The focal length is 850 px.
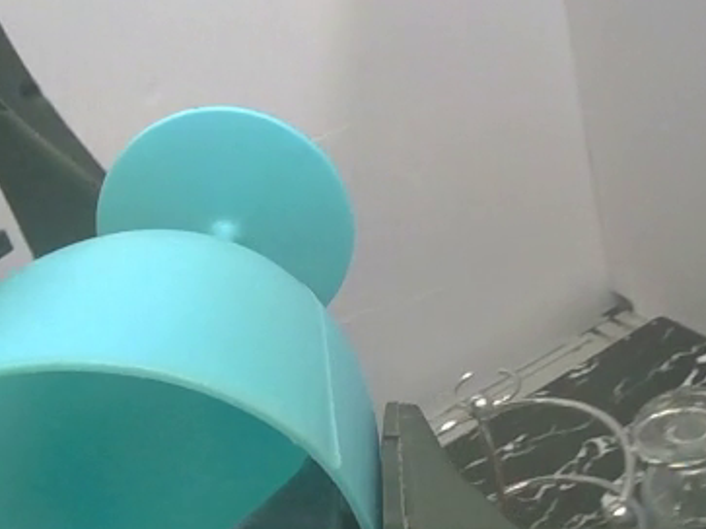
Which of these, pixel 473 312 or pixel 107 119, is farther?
pixel 473 312

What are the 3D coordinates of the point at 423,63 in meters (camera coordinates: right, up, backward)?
(0.068, 0.193, -0.821)

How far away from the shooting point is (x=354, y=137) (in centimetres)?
81.6

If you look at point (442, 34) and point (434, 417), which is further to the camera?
point (434, 417)

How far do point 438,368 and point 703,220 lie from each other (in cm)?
32.5

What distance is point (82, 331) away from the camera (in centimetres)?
10.4

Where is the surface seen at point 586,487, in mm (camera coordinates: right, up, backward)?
(213, -203, -749)

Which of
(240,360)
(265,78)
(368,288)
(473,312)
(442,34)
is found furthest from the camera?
(473,312)

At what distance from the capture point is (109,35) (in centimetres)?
69.4

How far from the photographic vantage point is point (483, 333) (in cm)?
96.6

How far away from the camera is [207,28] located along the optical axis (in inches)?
28.53

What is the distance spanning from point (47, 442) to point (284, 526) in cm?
7.6

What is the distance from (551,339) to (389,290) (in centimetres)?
24.6

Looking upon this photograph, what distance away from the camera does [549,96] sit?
89.9 cm

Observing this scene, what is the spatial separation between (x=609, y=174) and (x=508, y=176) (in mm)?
117

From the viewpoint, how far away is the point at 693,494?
414 mm

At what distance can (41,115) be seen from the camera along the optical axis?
0.964 feet

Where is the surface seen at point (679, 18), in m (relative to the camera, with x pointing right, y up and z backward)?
(0.289, 0.216, -0.742)

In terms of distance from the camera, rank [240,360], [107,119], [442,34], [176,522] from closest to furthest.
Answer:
1. [240,360]
2. [176,522]
3. [107,119]
4. [442,34]

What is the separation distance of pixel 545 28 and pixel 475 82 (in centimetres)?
9.6

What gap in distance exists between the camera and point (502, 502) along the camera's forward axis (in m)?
0.76

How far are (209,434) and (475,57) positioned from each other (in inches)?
29.13

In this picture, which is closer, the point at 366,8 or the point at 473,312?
the point at 366,8
